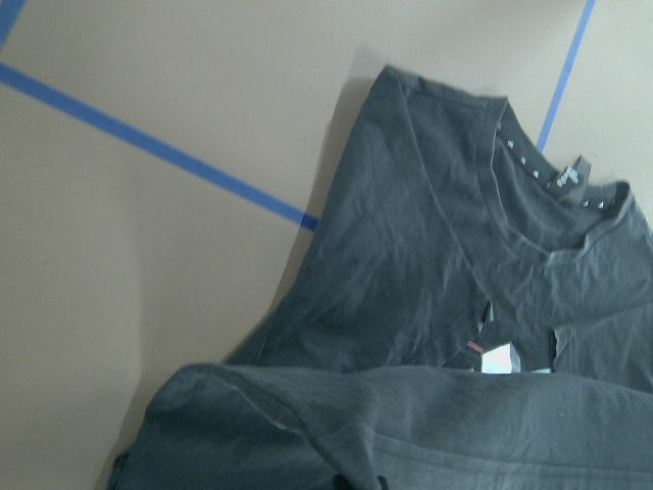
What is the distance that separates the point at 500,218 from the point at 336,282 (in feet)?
0.545

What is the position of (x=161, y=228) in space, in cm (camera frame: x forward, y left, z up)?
(30.0, 10.4, 1.2)

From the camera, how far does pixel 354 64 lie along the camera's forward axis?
13.78 inches

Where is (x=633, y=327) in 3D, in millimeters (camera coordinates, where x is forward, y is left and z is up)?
(506, -328, -85)

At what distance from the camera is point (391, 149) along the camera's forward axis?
0.351 meters

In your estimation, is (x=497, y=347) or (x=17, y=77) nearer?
(x=17, y=77)

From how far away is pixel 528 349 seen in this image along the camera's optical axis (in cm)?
44.4

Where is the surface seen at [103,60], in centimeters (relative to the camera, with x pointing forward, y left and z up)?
(28.1, 13.2, 11.1)

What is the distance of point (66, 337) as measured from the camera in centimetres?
28.1

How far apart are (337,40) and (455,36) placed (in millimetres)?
109

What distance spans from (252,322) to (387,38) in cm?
23.4

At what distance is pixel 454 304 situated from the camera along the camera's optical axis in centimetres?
40.1

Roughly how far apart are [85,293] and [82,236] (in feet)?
0.112

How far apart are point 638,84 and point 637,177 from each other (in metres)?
0.096

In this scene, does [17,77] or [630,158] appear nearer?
[17,77]

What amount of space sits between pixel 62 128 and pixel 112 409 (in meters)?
0.172

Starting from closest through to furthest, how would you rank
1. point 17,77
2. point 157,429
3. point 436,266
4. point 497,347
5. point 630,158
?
point 17,77
point 157,429
point 436,266
point 497,347
point 630,158

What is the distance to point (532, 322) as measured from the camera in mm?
445

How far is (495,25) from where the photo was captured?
15.92 inches

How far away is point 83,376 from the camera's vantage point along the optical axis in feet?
0.939

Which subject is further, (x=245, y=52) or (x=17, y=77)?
(x=245, y=52)

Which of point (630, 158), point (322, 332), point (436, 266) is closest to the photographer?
point (322, 332)

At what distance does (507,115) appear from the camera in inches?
16.30
